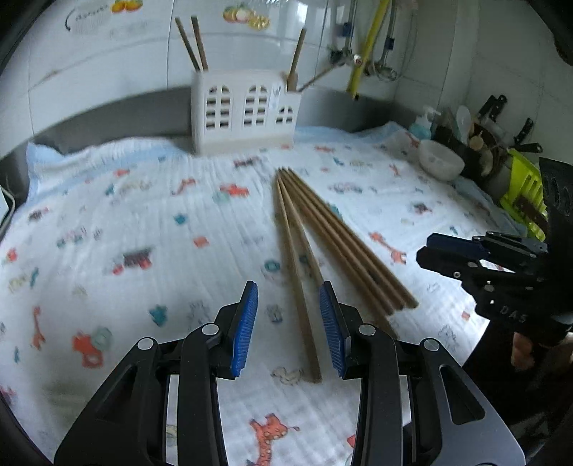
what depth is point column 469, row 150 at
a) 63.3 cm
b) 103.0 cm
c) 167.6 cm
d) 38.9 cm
d
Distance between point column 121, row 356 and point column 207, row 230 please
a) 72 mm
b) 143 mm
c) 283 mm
b
